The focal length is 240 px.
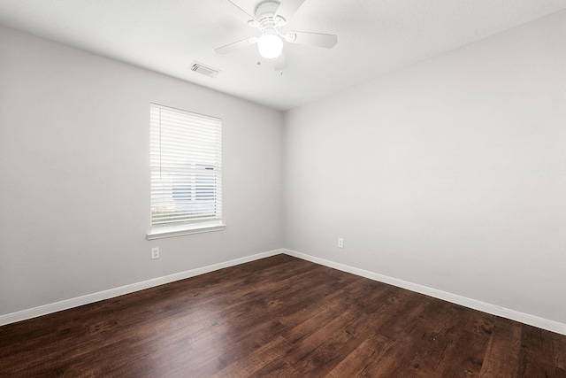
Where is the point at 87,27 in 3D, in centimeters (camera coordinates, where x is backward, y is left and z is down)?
(-203, 165, -136)

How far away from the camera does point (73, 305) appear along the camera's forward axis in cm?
228

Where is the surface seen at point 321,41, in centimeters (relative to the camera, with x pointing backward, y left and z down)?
(-180, -29, -111)

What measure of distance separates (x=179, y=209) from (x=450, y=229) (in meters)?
3.09

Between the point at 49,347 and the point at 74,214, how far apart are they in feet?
3.66

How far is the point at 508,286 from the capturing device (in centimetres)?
210

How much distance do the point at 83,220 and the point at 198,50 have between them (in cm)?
201

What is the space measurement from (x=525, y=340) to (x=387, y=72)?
2.78 metres

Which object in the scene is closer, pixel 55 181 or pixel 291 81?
pixel 55 181

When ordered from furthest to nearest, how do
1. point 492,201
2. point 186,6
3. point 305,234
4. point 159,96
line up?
1. point 305,234
2. point 159,96
3. point 492,201
4. point 186,6

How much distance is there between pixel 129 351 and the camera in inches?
65.3

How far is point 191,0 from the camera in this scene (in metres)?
1.74

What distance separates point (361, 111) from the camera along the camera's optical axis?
314cm

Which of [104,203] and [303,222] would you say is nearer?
[104,203]

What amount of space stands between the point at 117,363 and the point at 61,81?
96.2 inches

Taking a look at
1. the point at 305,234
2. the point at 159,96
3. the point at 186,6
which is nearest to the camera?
the point at 186,6

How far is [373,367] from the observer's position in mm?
1523

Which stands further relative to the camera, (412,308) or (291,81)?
(291,81)

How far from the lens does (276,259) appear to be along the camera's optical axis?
12.5ft

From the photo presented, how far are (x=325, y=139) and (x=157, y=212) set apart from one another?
2.46 m

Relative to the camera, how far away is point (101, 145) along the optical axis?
245 centimetres

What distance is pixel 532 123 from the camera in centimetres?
198

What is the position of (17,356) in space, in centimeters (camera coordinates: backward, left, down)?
(-161, 178, 112)
